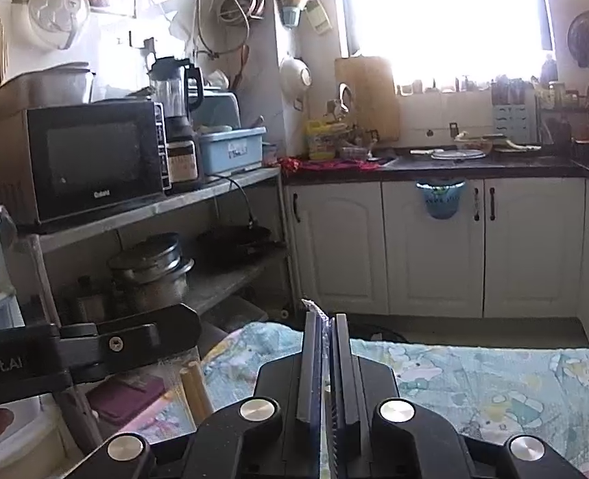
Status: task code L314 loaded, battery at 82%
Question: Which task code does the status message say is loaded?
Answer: L314

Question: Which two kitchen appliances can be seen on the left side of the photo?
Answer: microwave and blender

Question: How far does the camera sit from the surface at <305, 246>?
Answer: ~1.86 m

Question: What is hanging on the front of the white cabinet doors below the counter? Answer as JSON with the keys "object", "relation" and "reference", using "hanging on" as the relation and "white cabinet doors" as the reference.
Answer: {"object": "blue basket", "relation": "hanging on", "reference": "white cabinet doors"}

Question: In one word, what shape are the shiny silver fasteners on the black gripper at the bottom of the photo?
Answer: round

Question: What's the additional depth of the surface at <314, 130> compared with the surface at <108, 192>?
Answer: ~1.18 m

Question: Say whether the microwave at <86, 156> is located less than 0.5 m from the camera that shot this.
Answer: nope

